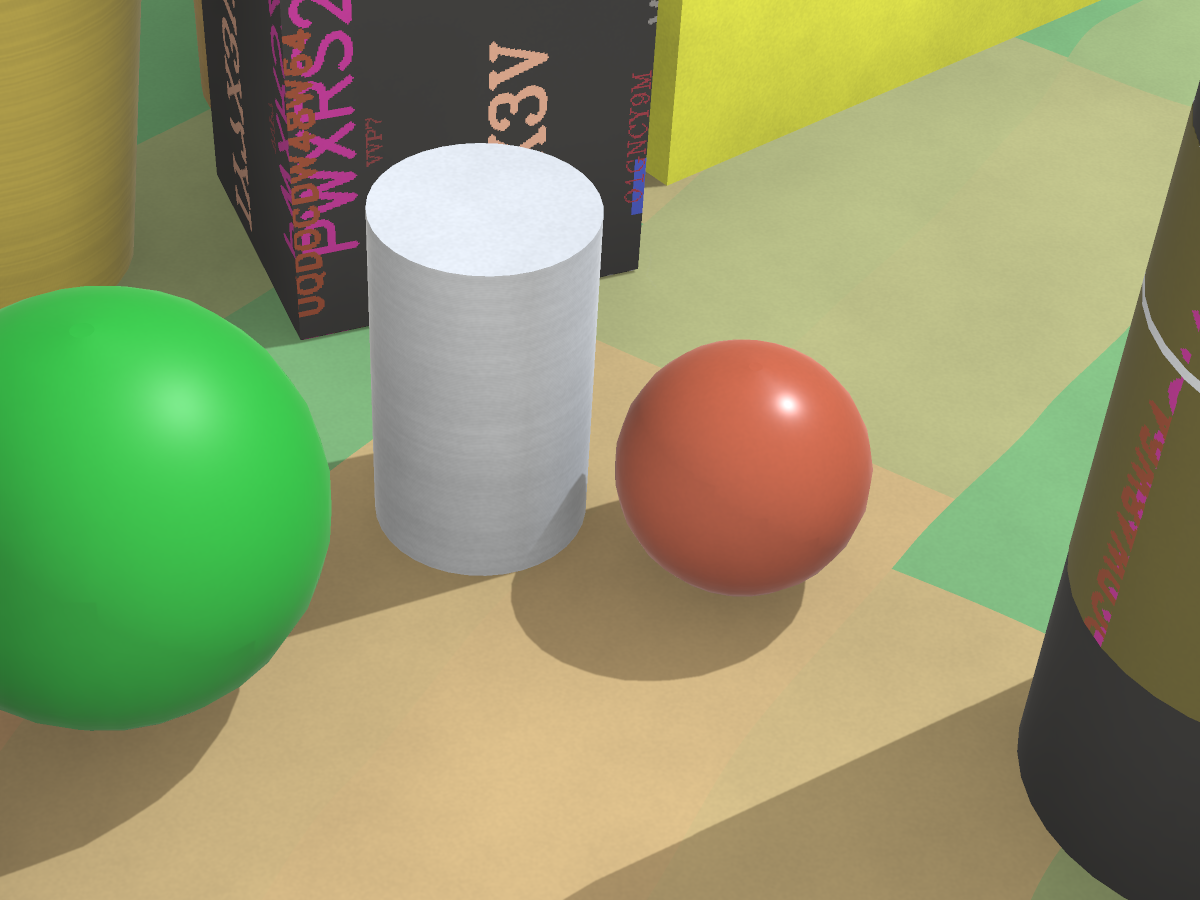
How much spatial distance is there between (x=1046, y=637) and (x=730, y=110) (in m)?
0.172

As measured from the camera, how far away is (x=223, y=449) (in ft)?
0.907

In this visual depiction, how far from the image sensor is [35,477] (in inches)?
10.52

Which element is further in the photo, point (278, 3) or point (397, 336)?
point (278, 3)

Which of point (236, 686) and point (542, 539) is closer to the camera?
point (236, 686)

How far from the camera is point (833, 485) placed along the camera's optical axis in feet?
1.037

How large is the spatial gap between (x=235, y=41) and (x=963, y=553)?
167 millimetres

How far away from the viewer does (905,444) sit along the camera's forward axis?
0.373 metres

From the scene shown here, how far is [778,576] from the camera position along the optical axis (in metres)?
0.321

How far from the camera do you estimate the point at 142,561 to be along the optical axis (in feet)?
0.885

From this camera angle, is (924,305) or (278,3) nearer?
(278,3)

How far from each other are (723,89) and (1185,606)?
0.202 meters

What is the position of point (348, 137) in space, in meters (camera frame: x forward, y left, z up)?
(0.362, 0.046, 0.057)

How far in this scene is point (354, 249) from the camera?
37.8 centimetres

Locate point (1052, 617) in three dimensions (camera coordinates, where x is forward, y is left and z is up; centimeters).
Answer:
(30.0, -6.8, -2.5)

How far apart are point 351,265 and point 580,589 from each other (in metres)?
0.084

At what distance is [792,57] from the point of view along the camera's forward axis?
44.0 centimetres
